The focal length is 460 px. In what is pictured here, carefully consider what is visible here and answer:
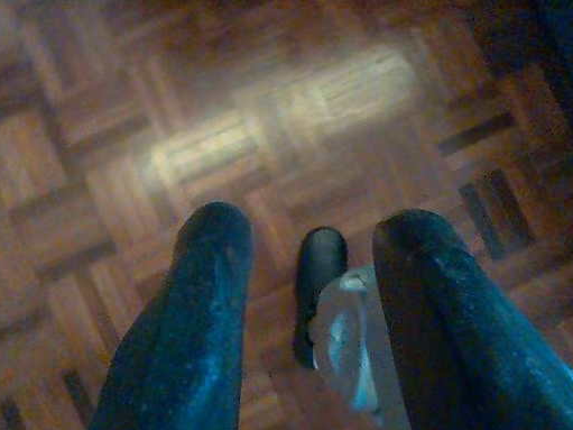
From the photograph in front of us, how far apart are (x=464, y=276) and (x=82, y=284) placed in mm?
677

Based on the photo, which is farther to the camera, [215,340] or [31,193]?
[31,193]

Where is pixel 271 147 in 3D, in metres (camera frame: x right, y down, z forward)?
(-0.023, -0.100, 0.675)

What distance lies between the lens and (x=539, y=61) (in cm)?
69.8

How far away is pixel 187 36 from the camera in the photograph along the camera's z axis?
67.9 cm

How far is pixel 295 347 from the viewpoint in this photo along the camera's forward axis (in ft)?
2.157

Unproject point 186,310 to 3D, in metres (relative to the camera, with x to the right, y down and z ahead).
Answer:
(-0.014, 0.013, 0.064)

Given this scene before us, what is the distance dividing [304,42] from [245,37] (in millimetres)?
90

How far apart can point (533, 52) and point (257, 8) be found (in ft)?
1.411

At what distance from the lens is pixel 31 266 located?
657 millimetres

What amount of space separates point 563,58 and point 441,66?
18.9 centimetres

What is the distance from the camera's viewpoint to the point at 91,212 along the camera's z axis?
663 millimetres

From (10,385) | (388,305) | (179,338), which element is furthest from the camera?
(10,385)

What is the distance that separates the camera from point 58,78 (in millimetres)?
672

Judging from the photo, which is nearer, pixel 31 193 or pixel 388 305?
pixel 388 305

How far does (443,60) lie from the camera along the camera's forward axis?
692 millimetres

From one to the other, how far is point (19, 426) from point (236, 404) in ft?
2.452

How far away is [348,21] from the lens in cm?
68.7

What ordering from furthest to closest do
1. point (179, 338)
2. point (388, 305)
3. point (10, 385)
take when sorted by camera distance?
point (10, 385)
point (388, 305)
point (179, 338)

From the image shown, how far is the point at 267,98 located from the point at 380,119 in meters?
0.173

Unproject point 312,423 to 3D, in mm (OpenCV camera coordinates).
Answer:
(37, 306, 671)

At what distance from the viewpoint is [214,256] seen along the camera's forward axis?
7.7 centimetres

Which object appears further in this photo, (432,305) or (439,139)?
(439,139)
